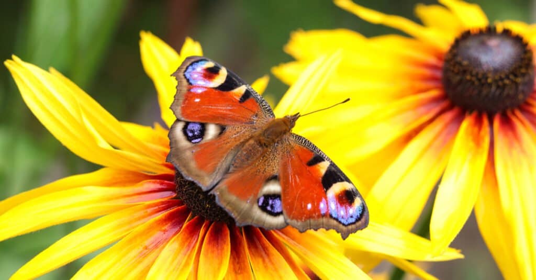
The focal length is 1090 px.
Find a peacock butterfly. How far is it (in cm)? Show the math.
Position in the image: (255, 156)
Opposite edges: (174, 76), (354, 232)
Apparent span = sqrt((354 - 174)**2 + (232 - 76)**2) = 238 px
Actual span ~ 5.2 cm
Distance from the camera = focal length * actual span / apparent span = 1090 * 5.2 / 238 = 23.8 cm
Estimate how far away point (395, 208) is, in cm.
26.6
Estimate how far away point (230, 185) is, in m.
0.230
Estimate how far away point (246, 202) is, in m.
0.225
